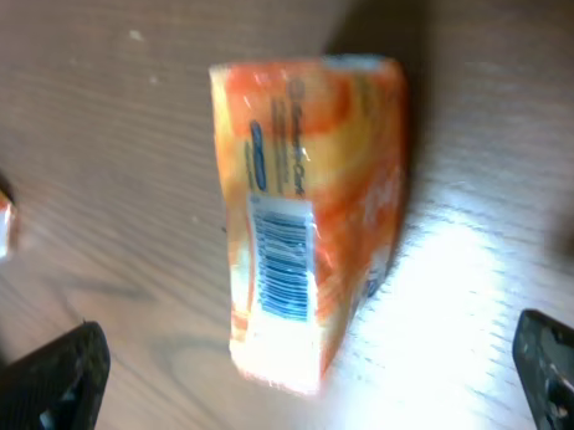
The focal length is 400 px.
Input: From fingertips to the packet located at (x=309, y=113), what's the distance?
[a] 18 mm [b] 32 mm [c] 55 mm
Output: [c]
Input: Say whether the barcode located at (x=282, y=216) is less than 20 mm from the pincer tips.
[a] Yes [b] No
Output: [b]
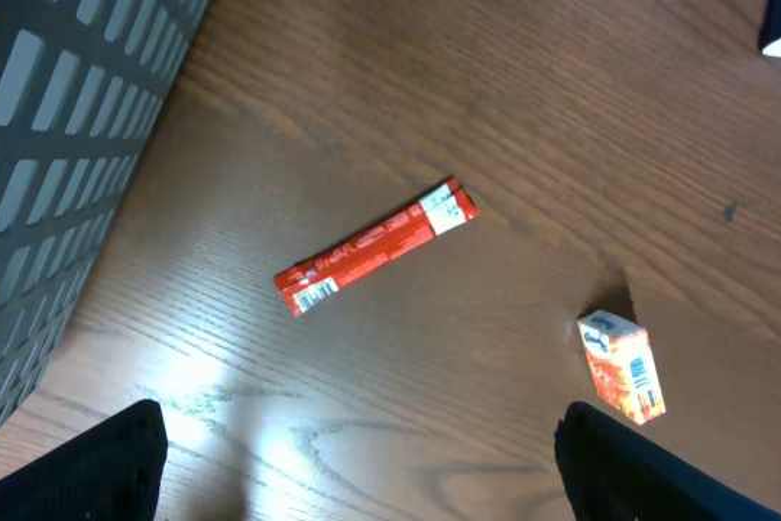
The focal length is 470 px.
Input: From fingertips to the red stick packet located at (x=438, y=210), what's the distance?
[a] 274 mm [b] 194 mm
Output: [a]
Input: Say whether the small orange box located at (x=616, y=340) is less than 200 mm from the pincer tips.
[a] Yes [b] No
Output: [b]
